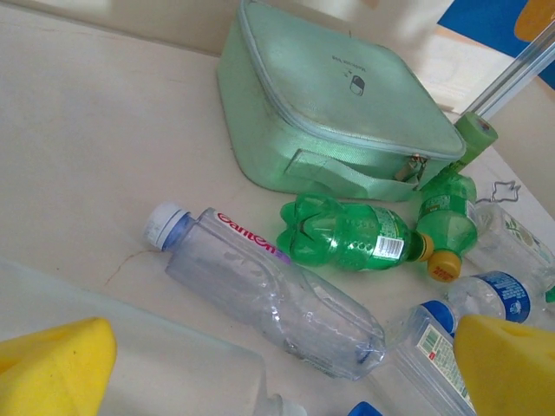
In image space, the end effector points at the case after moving up.
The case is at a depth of 30 centimetres.
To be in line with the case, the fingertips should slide 4 centimetres to the right.
